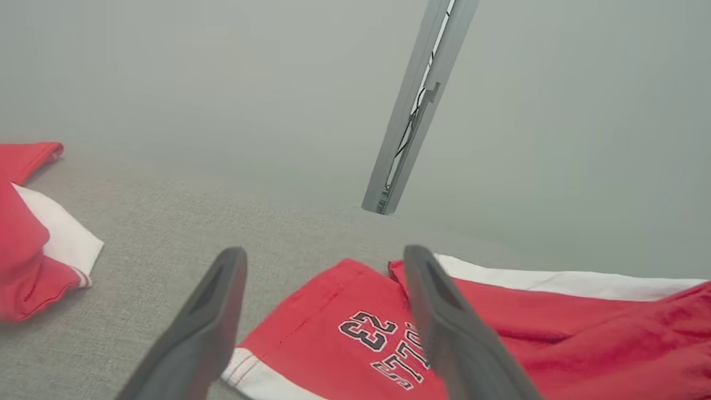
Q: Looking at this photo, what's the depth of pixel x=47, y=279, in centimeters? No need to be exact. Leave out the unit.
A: 22
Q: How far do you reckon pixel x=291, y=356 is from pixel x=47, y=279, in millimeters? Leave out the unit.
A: 152
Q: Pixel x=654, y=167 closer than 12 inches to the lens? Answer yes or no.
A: no
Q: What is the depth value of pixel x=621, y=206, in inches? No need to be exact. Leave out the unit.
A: 31
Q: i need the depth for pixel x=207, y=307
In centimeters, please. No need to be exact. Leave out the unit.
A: 8
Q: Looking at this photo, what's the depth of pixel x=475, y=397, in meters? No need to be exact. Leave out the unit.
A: 0.07
